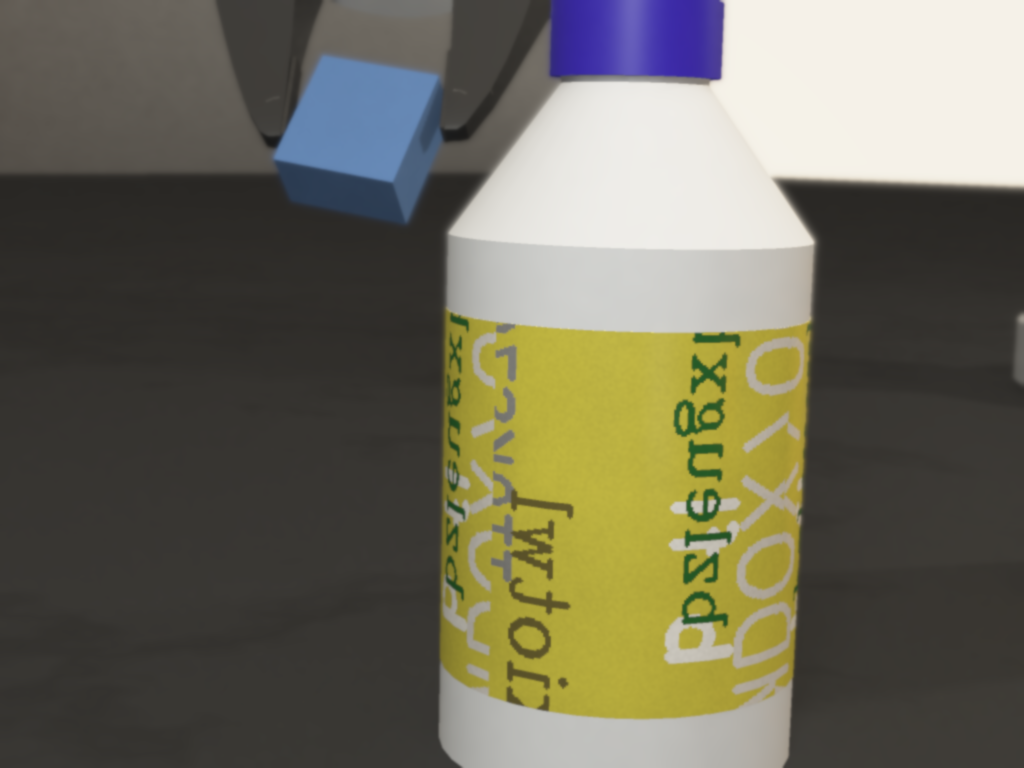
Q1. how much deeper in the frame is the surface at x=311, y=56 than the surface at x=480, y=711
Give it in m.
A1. 4.174 m

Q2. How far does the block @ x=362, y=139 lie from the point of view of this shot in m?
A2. 0.381 m

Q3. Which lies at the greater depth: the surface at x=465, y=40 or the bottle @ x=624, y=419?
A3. the surface at x=465, y=40

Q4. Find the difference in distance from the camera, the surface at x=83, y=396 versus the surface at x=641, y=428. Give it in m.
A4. 0.408 m

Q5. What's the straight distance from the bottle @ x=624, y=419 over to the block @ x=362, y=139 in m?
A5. 0.147 m

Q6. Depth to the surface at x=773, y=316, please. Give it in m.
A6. 0.266 m

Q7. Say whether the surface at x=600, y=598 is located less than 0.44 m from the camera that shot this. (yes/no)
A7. yes

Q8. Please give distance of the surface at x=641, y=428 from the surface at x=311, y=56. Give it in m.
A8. 4.326 m

